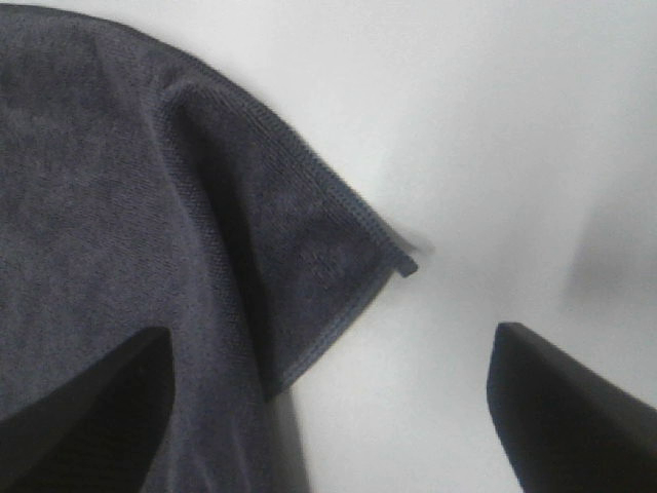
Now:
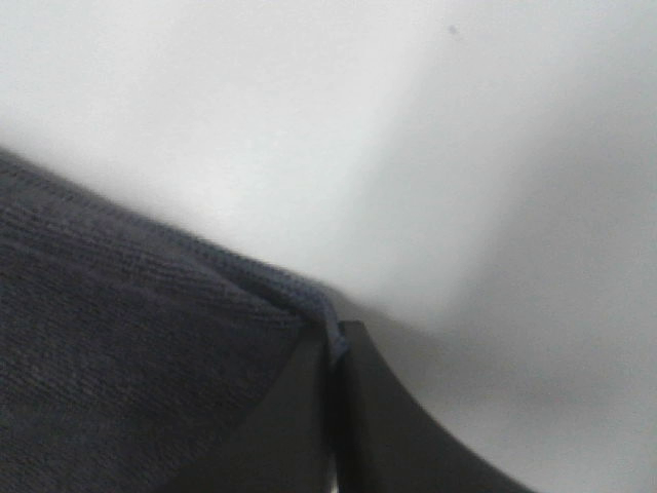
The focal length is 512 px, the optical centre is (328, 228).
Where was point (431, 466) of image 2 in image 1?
on the gripper
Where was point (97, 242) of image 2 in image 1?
[266, 142]
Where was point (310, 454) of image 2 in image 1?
on the gripper
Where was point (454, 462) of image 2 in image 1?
on the gripper
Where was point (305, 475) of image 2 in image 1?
on the gripper
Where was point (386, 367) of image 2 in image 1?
on the gripper
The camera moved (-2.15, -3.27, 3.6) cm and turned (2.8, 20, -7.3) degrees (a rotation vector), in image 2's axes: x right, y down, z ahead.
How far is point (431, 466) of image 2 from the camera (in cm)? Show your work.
Match in image 1: it moves with the camera, so can't triangulate
Estimated depth ≈ 6.5 cm
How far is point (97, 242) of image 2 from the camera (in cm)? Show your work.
Match in image 1: (266, 142)
Lens distortion: small
Corrected for the turn = (266, 142) rotated by (-2.8, -20, 7.3) degrees = (82, 140)
Shift in y = 140 - 242 = -102 px
Pixels from centre = 140 - 228 = -88 px
Depth = (focal length * move down - pixels from centre * move ahead) / shift = (512 * (-3.27) - (-88) * 3.6) / (-102) = (-1674.24 - (-316.8)) / (-102) = -1357.44 / (-102) = 13.3 cm
